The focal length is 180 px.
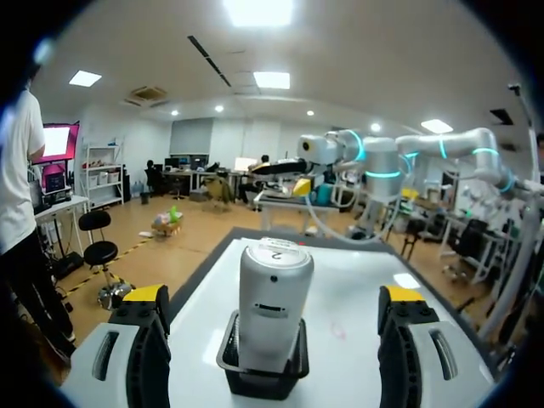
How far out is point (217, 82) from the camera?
2608mm

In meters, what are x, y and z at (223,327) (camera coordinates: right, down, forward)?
(-0.085, 0.190, 0.239)

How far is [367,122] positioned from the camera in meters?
3.832

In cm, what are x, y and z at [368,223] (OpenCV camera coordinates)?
(119.1, 16.5, 212.3)

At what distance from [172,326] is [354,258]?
0.531 m

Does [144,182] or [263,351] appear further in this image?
[144,182]

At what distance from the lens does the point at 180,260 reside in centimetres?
171.5

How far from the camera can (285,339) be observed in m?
0.109

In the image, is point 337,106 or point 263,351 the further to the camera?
point 337,106

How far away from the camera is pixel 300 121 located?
177.50 inches

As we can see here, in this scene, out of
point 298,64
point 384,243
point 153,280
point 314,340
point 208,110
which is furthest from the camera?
point 208,110

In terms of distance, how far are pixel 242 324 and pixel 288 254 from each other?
0.215 ft

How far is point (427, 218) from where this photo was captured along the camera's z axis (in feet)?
5.286

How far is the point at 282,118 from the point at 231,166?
76.16 inches

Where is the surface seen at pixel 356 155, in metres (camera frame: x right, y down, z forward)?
(0.220, -0.152, 0.445)

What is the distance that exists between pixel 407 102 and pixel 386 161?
3.264 m

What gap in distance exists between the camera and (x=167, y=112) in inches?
150.42

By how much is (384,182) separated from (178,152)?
5668 mm

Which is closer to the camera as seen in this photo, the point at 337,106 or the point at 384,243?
the point at 384,243

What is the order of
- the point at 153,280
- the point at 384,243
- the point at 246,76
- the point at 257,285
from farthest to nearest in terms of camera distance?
the point at 246,76 > the point at 153,280 > the point at 384,243 > the point at 257,285

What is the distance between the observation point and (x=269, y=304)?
0.097 m

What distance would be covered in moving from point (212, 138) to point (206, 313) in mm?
5216

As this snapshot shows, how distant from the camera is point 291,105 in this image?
11.989ft
